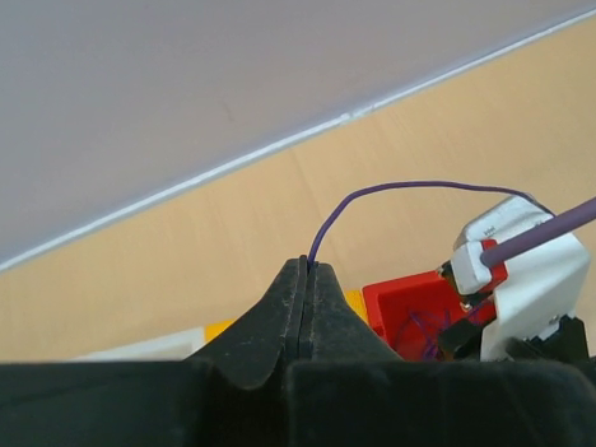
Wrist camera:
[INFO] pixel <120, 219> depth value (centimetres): 54.2
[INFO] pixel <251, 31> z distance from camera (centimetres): 40.3
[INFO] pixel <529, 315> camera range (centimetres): 22.2
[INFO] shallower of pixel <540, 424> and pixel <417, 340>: pixel <540, 424>
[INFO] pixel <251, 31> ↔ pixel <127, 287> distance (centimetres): 27.3
